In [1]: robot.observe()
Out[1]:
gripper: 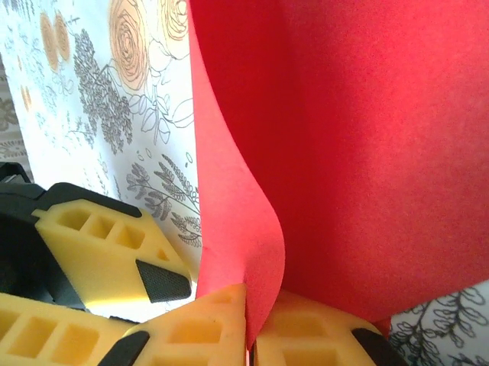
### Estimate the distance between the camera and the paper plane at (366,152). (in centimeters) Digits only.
5.6

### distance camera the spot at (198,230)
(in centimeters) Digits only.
11.5

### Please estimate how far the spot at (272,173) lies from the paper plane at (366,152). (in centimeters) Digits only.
2.3

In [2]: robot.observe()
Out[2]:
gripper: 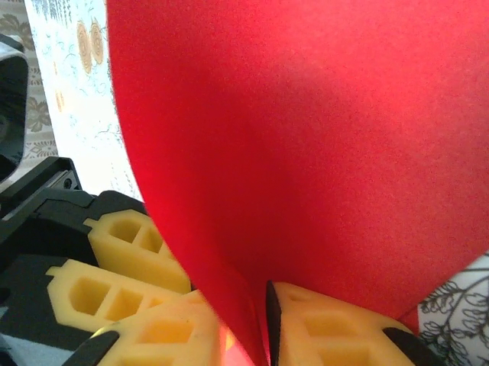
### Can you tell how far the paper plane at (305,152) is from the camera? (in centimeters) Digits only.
7.5

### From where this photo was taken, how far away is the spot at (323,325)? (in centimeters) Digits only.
7.1

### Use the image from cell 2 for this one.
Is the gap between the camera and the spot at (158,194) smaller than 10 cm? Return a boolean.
true

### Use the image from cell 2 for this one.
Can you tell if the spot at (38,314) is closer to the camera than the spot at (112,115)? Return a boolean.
true

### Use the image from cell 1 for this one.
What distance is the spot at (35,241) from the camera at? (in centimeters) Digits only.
11.5

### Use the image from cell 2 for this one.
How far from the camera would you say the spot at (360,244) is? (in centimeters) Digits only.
6.9

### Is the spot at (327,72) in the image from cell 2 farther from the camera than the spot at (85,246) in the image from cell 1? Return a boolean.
false

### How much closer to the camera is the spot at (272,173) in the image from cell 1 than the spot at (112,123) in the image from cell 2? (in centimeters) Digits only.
14.4

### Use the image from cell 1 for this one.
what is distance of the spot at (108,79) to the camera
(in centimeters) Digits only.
14.8

